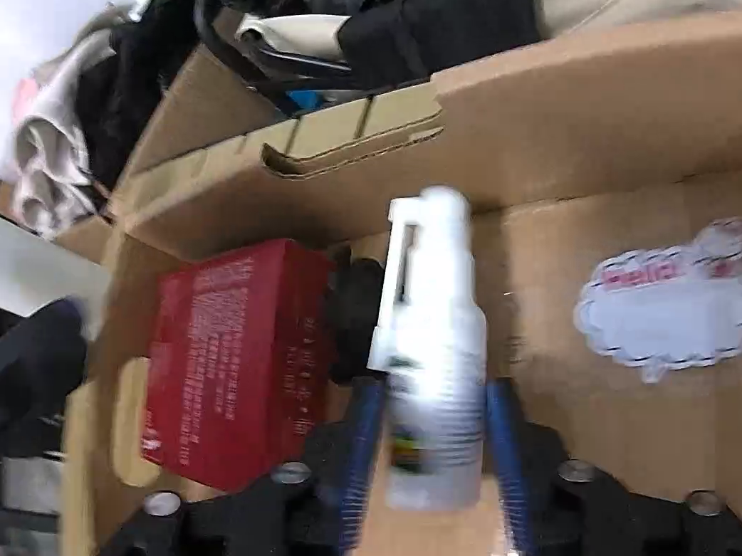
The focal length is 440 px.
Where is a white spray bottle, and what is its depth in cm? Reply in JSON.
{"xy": [435, 334], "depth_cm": 12.5}
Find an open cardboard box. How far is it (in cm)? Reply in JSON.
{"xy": [655, 79], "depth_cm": 9.8}
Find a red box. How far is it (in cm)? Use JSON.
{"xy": [236, 357], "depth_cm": 15.9}
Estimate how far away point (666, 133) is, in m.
0.115
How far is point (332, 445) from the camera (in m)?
0.085
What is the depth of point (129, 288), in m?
0.194
